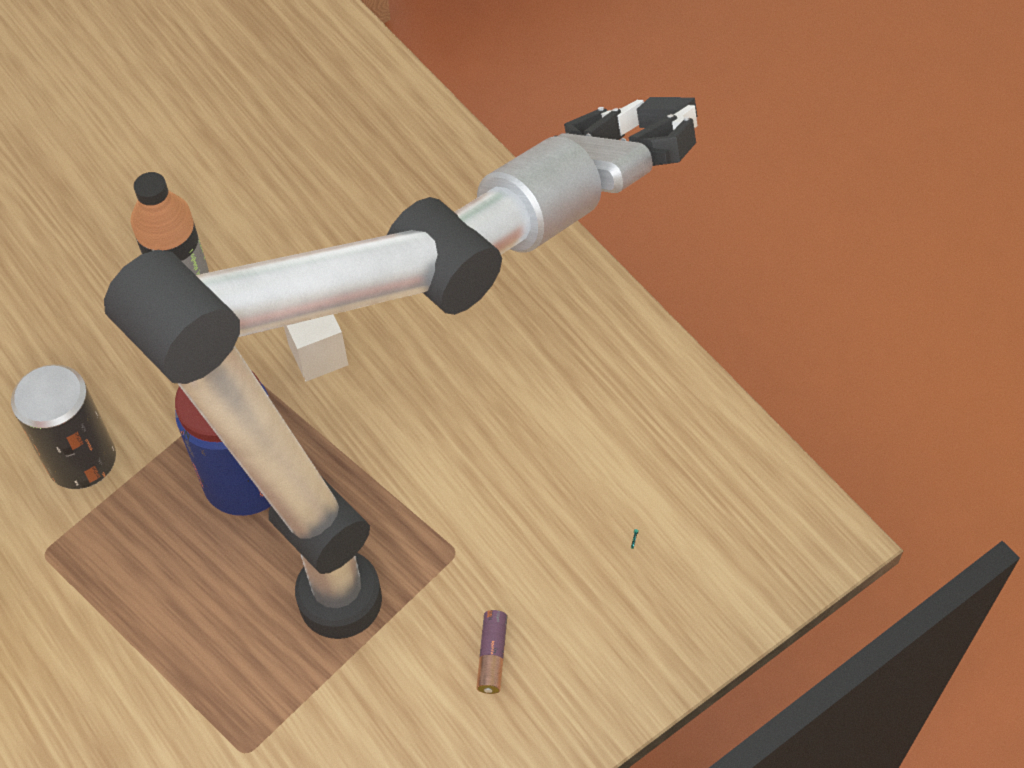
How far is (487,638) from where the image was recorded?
136.4 centimetres

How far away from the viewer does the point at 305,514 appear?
1.202 meters

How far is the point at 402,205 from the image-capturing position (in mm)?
1646

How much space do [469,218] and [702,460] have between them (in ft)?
1.569

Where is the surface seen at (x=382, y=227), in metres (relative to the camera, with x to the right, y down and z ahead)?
(-0.135, -0.163, 1.632)

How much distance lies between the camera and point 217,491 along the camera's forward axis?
4.642 feet

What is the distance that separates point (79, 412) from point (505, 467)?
1.281 feet

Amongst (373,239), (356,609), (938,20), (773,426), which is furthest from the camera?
(938,20)

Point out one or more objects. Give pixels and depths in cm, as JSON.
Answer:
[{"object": "can", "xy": [64, 426], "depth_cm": 138.1}]

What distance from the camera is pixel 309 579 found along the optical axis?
4.398 feet

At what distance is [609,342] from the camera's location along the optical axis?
1.549 metres

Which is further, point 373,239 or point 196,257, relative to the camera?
point 196,257

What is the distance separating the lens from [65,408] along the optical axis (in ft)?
4.522

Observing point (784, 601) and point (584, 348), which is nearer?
point (784, 601)

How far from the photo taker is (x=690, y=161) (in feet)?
8.253

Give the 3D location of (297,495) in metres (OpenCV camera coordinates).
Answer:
(-0.160, 0.083, 1.172)

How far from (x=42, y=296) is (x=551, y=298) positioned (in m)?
0.517

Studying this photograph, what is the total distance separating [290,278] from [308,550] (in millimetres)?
329
